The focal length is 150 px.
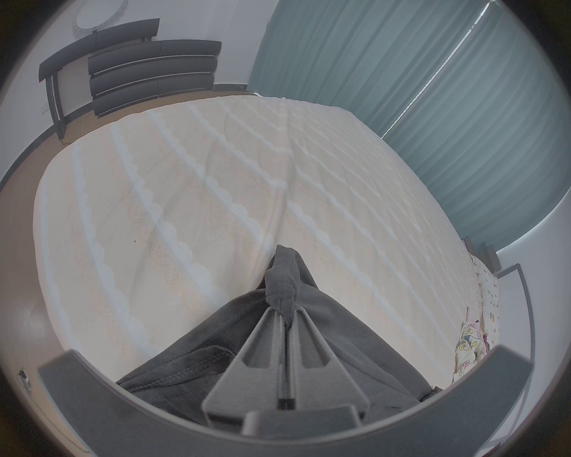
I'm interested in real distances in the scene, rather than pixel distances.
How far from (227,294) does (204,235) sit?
0.063m

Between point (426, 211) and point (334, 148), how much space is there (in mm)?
521

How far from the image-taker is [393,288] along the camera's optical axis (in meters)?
0.217

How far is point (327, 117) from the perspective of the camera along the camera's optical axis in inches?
21.36

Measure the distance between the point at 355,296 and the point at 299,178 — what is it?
7.81 inches

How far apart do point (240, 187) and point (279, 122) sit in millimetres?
255

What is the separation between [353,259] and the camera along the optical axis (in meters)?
0.210

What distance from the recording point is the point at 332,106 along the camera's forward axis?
1172 millimetres

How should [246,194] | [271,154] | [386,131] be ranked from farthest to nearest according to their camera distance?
1. [386,131]
2. [271,154]
3. [246,194]

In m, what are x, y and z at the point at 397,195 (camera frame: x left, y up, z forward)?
(-0.357, 0.105, 0.414)

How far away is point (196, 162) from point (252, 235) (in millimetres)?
135

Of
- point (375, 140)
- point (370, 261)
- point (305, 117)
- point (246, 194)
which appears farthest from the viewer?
point (375, 140)

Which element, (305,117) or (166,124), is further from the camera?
(305,117)

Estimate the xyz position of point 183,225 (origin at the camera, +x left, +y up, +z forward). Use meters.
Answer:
(0.104, 0.003, 0.142)

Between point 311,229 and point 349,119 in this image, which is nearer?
point 311,229

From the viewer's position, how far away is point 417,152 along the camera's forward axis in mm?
952

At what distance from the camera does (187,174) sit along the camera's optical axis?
173 millimetres

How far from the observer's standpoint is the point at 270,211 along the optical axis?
19.2 cm

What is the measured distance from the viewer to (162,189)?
150mm

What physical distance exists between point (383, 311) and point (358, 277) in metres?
0.069

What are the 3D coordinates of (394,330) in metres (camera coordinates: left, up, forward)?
(-0.169, -0.156, 0.179)

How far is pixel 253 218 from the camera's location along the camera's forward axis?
0.178m

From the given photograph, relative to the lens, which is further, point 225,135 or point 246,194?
point 225,135
